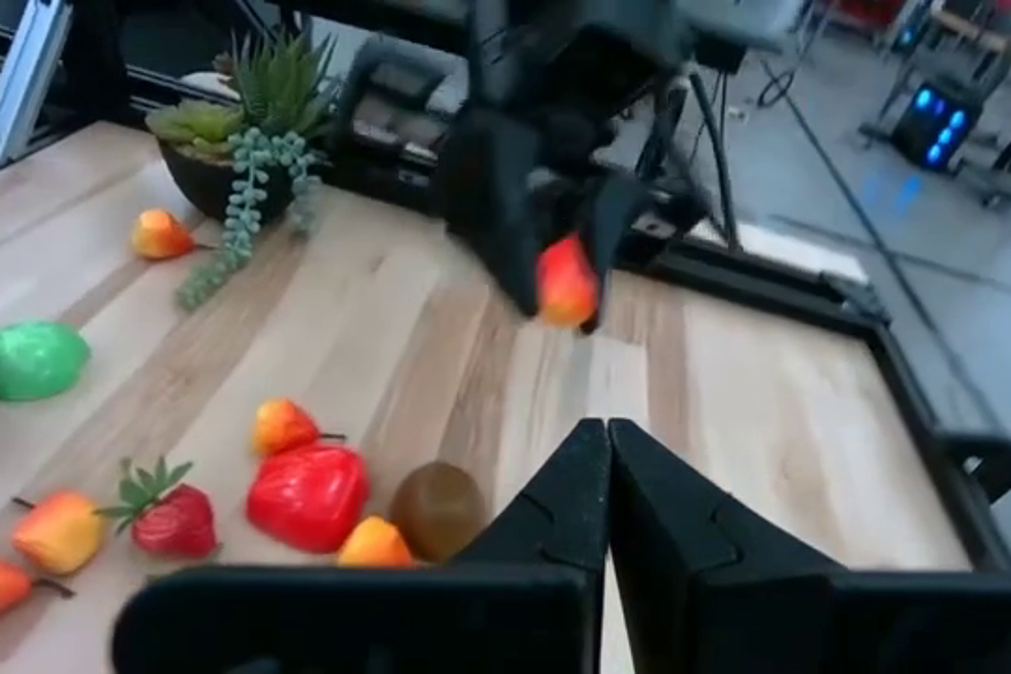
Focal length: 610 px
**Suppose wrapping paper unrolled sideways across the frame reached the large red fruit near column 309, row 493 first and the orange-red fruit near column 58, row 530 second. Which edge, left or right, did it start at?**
Right.

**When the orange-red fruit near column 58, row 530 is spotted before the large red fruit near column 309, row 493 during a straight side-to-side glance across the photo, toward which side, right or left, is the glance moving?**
Right.

